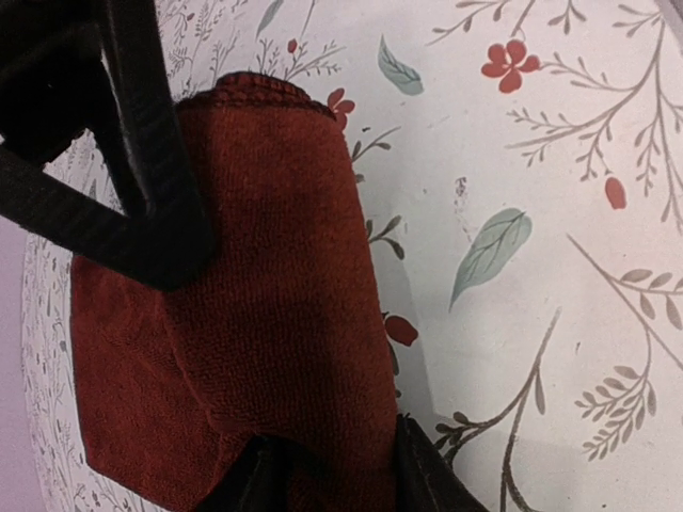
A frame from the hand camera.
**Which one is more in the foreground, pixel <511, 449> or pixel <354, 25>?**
pixel <511, 449>

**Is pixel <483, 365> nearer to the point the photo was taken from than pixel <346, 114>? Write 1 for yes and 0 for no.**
1

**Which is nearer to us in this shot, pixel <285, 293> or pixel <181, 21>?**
pixel <285, 293>

